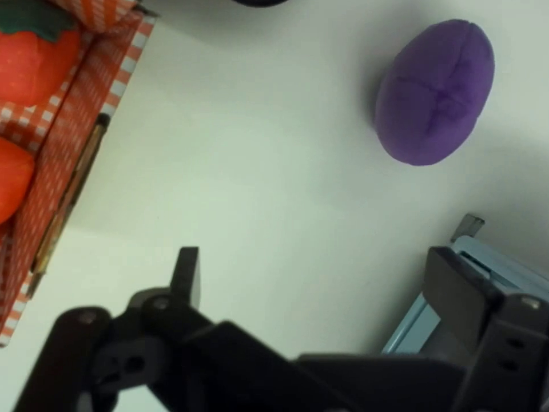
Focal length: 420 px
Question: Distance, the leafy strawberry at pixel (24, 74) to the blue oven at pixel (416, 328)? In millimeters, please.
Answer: Around 325 mm, point to point.

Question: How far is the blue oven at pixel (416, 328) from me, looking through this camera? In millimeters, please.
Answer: It's roughly 336 mm from the lens.

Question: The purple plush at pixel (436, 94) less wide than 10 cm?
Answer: Yes.

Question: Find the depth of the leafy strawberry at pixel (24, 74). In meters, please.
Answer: 0.204 m.

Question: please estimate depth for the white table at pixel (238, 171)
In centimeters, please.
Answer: 28.9 cm.

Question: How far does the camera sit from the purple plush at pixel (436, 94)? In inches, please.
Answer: 9.3 in, roughly.

